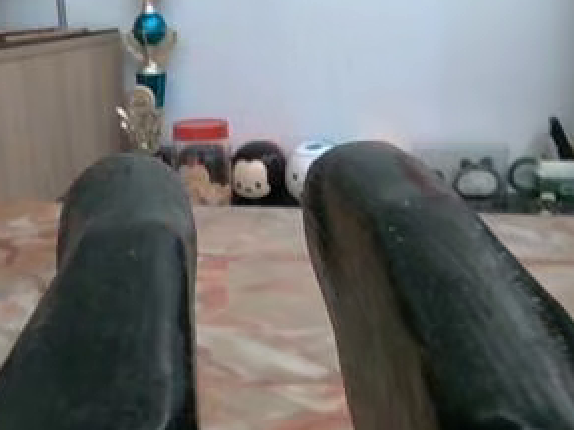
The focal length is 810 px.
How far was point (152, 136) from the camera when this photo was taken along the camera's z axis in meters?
1.475

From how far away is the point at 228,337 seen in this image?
539 millimetres

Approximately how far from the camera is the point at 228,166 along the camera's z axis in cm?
145.7

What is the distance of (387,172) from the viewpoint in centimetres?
9.1

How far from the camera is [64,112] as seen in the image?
1.282 meters

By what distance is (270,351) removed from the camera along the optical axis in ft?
1.704

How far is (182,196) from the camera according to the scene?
0.095 meters
